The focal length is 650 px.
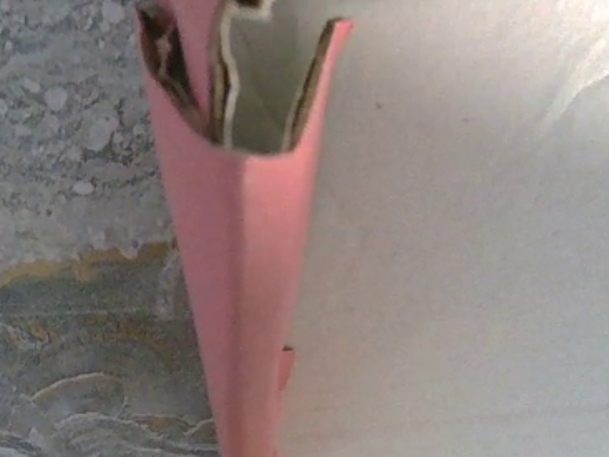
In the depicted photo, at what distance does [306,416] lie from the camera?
0.348 feet

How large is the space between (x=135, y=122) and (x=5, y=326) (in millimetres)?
41

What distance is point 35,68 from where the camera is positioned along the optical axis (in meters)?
0.092

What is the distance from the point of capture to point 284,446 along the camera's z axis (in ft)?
0.355

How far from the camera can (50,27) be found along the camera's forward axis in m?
0.090

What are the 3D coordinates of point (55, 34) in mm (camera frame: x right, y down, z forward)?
(-35, -27, 91)

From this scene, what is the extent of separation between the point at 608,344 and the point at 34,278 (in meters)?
0.091

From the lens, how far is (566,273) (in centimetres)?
9.7

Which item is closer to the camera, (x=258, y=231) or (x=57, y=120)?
(x=258, y=231)

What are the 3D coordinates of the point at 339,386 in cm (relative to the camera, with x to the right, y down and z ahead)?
(0.5, 2.5, 10.4)

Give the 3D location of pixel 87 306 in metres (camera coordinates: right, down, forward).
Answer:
(-0.036, 0.013, 0.104)

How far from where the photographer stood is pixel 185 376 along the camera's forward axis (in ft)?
0.360

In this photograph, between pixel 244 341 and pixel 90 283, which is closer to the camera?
pixel 244 341

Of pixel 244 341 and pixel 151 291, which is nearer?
pixel 244 341

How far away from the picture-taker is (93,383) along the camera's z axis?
0.355 ft

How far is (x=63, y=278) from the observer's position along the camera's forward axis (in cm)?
10.2

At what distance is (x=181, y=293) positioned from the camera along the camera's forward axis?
105mm

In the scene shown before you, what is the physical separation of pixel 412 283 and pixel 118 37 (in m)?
0.054

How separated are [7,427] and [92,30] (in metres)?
0.070
